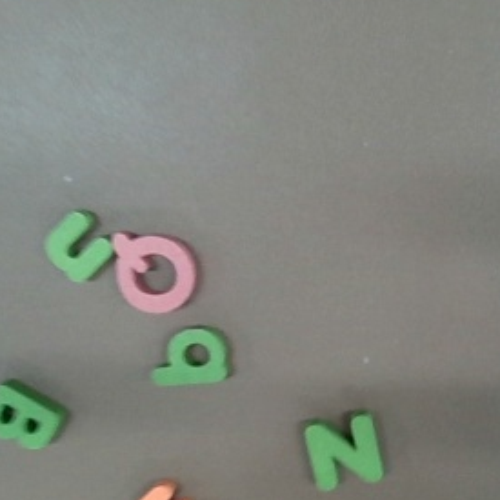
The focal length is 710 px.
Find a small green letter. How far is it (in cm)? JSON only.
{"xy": [24, 417], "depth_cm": 31.1}
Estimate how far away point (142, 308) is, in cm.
29.6
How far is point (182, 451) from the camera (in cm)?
32.0
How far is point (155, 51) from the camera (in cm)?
27.7
